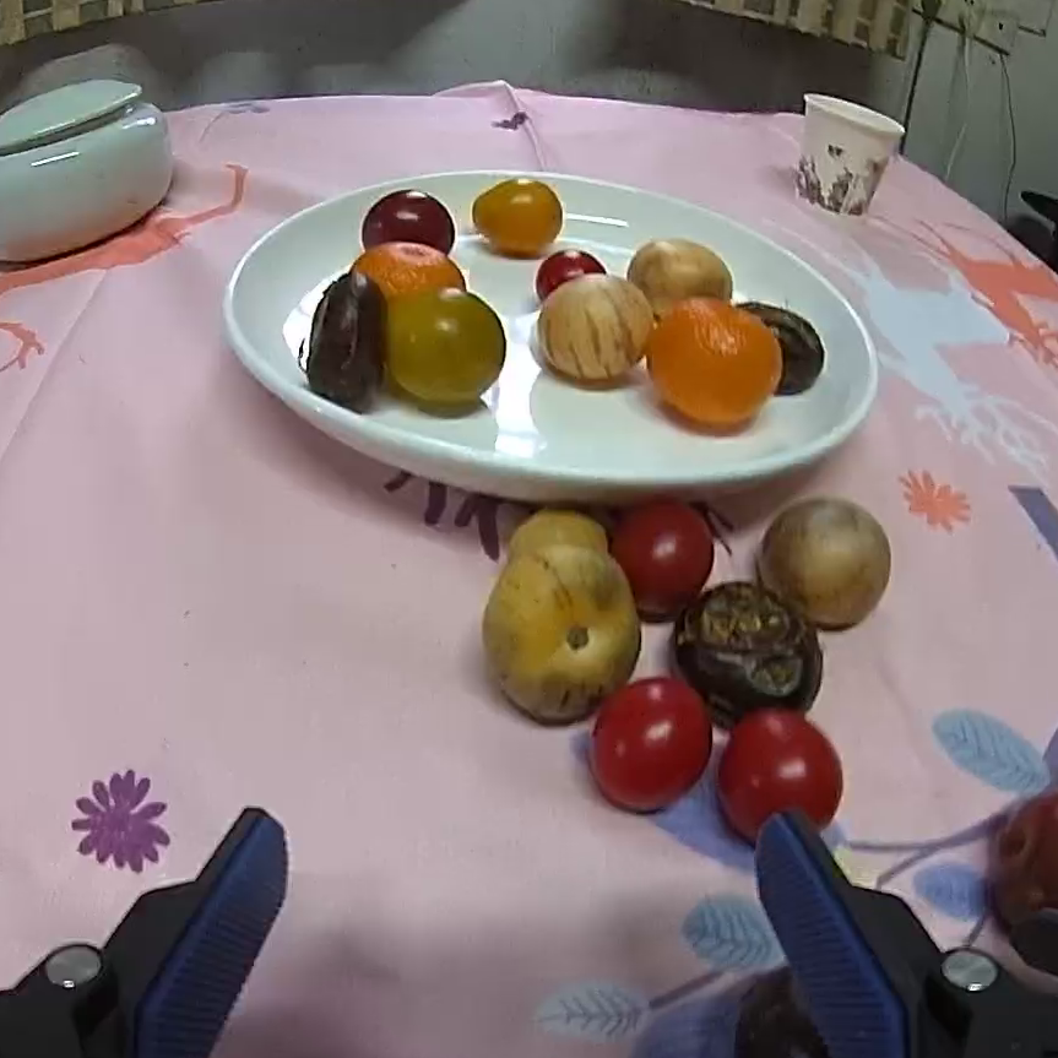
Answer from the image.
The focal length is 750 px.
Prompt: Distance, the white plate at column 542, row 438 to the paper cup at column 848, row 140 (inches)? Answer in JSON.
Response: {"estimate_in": 14.0}

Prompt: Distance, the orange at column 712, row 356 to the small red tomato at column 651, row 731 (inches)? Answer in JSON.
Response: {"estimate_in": 5.3}

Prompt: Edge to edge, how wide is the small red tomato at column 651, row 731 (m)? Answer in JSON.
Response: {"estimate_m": 0.028}

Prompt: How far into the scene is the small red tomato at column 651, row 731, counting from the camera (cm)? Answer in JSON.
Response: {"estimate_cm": 16.4}

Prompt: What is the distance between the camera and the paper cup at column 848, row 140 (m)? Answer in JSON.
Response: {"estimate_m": 0.386}

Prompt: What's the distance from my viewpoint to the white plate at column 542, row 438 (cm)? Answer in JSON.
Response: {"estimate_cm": 24.5}

